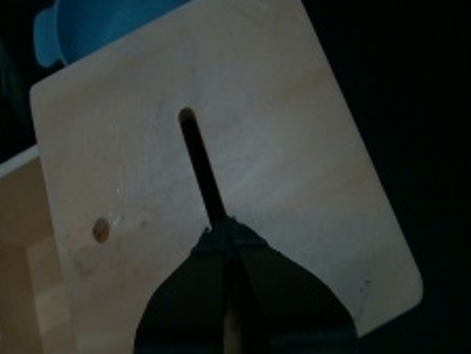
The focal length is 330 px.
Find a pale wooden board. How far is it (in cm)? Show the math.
Pixel: (287, 156)
Endpoints: (63, 271), (359, 140)
Size in the image = √((359 - 63)² + (271 - 140)²) = 324 px
True size ≈ 14.5 cm
Depth = focal length × true size / size in the image = 330 × 14.5 / 324 = 14.8 cm
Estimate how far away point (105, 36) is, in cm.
28.9
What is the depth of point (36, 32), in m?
0.25
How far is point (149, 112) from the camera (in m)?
0.16
